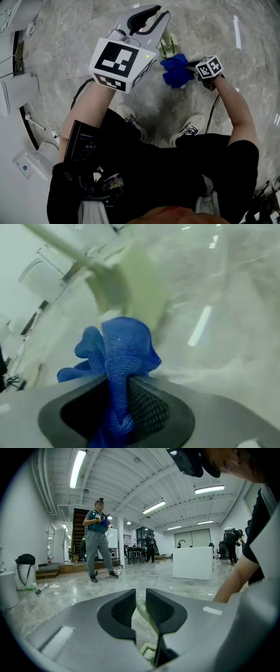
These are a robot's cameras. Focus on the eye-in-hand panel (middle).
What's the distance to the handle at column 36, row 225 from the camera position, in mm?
I'd say 60 mm.
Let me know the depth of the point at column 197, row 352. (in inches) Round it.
I'd estimate 5 in.
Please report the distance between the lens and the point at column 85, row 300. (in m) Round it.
Close to 0.42 m.
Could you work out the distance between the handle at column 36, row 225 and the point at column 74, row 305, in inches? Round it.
Straight line: 18 in.
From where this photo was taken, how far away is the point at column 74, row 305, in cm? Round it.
47 cm from the camera.
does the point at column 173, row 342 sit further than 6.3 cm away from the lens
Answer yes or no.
Yes.
